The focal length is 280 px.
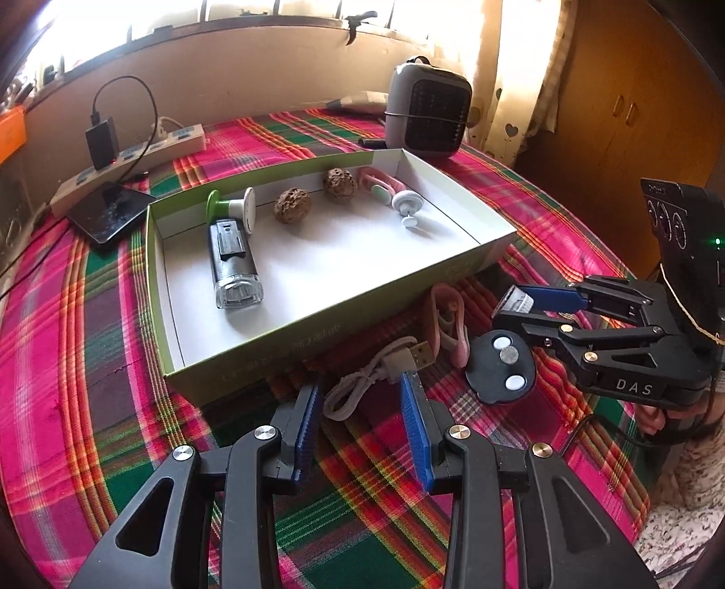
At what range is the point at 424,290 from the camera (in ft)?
0.528

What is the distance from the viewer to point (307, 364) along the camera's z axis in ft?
0.452

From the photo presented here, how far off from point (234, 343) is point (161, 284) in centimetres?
6.2

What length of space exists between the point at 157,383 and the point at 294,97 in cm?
58.2

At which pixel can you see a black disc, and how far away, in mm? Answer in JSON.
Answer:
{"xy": [501, 365], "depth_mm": 134}

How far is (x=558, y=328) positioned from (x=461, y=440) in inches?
3.87

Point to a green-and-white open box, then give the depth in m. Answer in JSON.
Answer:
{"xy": [317, 313], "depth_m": 0.115}

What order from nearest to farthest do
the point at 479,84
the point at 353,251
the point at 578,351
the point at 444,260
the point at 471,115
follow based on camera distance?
the point at 578,351 < the point at 444,260 < the point at 353,251 < the point at 479,84 < the point at 471,115

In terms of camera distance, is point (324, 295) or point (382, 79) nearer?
point (324, 295)

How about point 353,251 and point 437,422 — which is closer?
point 437,422

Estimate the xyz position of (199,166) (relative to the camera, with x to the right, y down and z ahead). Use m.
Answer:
(-0.186, -0.161, 0.248)

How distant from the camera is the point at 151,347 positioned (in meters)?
0.126

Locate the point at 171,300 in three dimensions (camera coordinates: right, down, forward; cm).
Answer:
(-11.8, -0.5, 14.4)

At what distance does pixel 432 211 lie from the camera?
9.60 inches

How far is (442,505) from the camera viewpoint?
10.2cm

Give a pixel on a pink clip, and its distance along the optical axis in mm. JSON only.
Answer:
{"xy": [447, 324], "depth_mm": 155}

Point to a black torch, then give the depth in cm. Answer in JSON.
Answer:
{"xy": [231, 258], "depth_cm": 14.3}

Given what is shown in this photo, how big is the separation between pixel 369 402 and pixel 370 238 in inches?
4.84

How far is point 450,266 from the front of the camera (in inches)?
6.24

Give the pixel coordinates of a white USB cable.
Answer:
(376, 376)

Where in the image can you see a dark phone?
(111, 218)

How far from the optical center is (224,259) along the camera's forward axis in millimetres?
141

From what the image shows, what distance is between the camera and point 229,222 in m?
0.166
